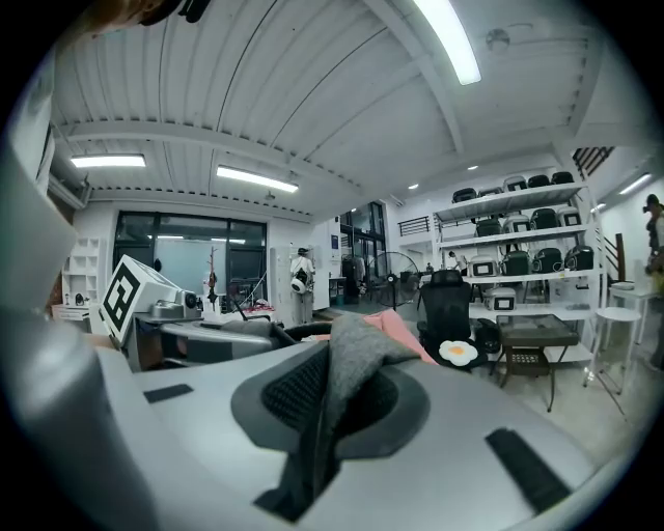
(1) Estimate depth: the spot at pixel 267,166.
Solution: Roughly 218.6 centimeters
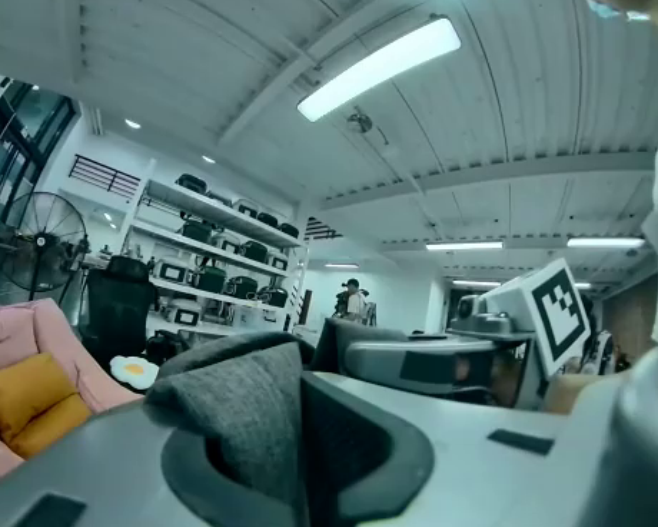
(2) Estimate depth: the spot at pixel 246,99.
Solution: Roughly 175.1 centimeters
